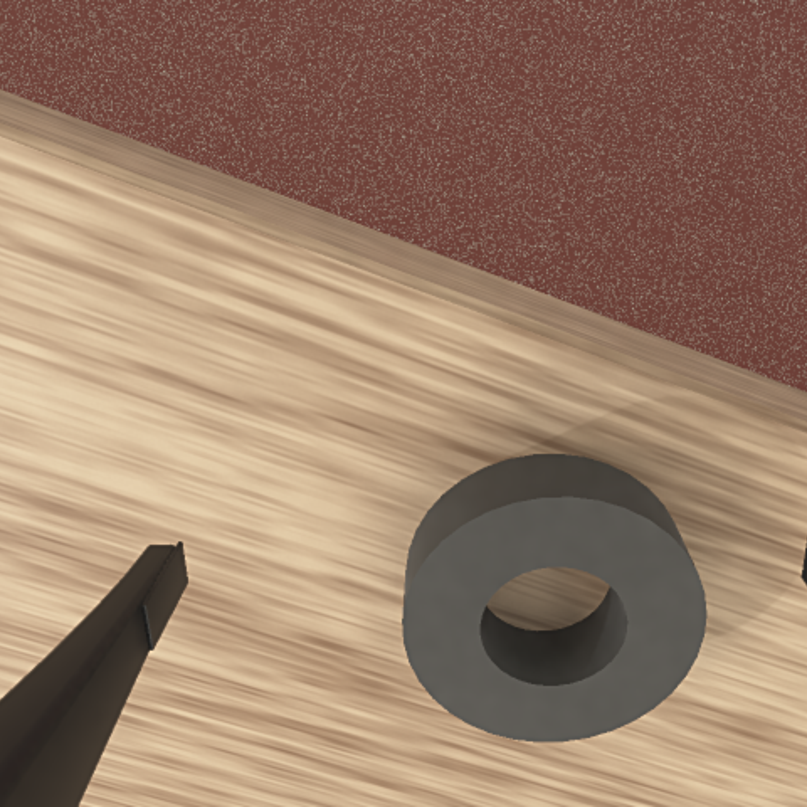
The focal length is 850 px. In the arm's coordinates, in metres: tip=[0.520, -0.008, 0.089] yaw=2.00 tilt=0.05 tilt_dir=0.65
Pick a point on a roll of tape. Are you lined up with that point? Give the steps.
Roll of tape: pixel (569, 661)
Where the gripper would land: (480, 431)
Error right in the image ≈ 0.020 m
Error up in the image ≈ -0.054 m
Image right, in the arm's axes = (cos(yaw), sin(yaw)) = (cos(2.00), sin(2.00)) = (-0.416, 0.909)
Image up, in the arm's axes = (-sin(yaw), cos(yaw)) = (-0.909, -0.416)
Move = error right × image right + error up × image up = 0.020 × (-0.416, 0.909) + (-0.054) × (-0.909, -0.416) = (0.041, 0.041) m
New position = tip + move = (0.520, -0.008) + (0.041, 0.041) = (0.561, 0.033) m
Distance to move = √(0.041² + 0.041²) = 0.058 m
Lined up (within 0.02 m)? 0.058 ≥ 0.02, so no
